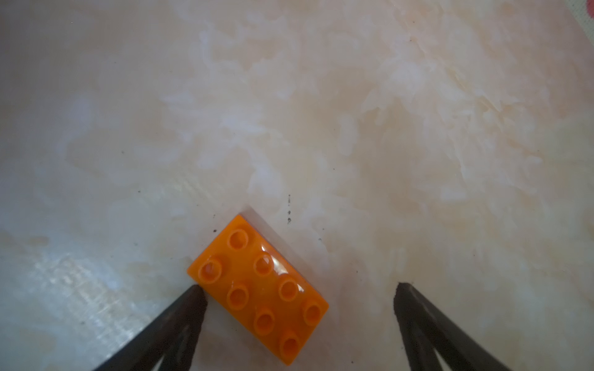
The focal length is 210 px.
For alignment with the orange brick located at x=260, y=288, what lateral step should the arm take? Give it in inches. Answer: left 0.7 in
